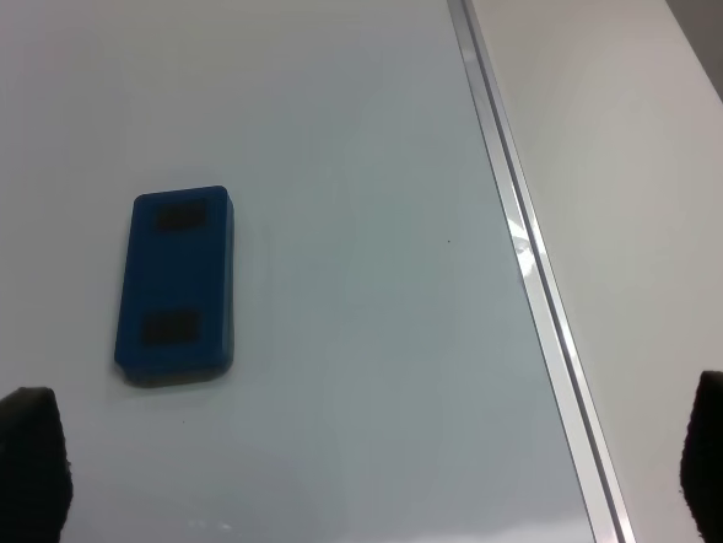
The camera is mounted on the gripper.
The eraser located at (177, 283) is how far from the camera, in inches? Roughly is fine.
That's 16 inches.
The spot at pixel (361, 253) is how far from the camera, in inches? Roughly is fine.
That's 17 inches.
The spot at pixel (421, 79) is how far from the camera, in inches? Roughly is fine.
That's 20 inches.
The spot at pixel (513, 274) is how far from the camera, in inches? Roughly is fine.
That's 17 inches.
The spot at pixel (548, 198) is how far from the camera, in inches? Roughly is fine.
That's 18 inches.
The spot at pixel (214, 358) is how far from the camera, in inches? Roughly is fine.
That's 15 inches.
